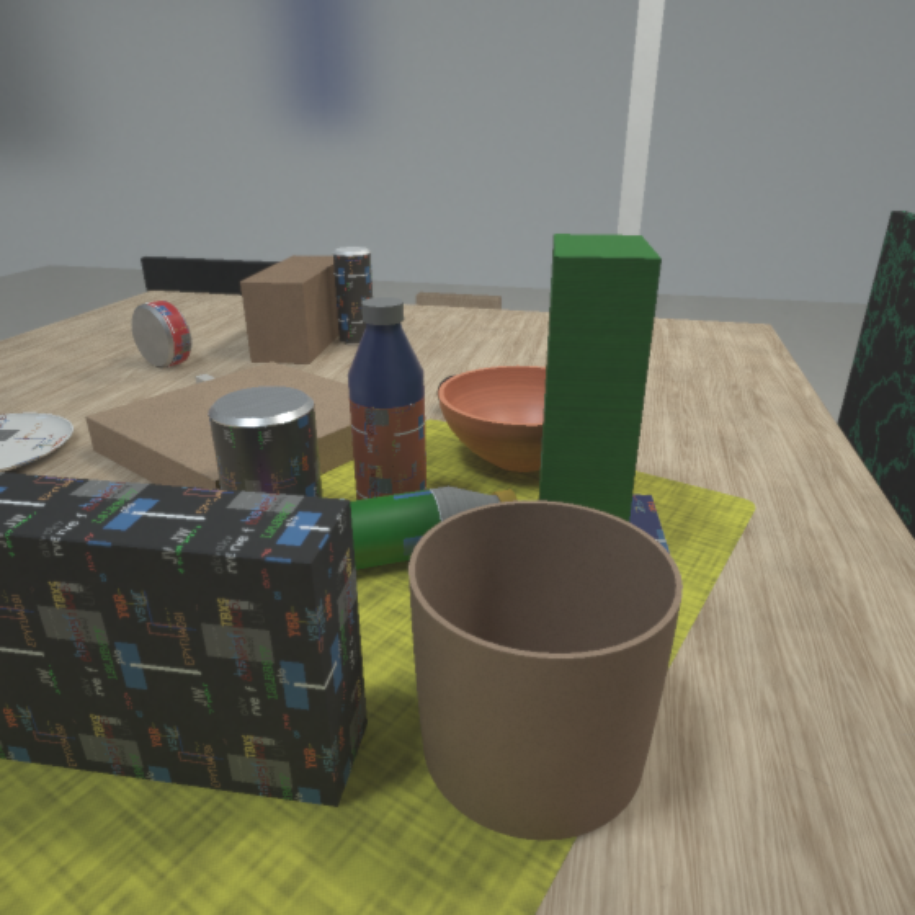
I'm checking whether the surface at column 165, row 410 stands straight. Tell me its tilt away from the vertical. around 90 deg
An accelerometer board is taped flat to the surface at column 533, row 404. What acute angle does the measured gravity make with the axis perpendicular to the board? around 53 deg
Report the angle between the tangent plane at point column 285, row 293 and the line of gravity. around 0 deg
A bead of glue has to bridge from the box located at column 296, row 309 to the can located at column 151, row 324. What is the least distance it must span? around 7 centimeters
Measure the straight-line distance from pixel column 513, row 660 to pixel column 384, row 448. around 28 centimeters
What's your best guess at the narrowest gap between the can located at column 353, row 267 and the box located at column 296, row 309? around 1 centimeter
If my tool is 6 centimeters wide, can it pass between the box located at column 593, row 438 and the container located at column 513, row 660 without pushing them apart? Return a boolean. true
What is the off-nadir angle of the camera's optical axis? around 65 deg
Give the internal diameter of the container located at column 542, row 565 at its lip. around 12 centimeters
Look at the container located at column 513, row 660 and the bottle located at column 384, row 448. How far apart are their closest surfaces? around 16 centimeters
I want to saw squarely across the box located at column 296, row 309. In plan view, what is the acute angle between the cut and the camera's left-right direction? around 7 deg
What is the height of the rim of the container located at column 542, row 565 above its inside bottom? around 11 centimeters
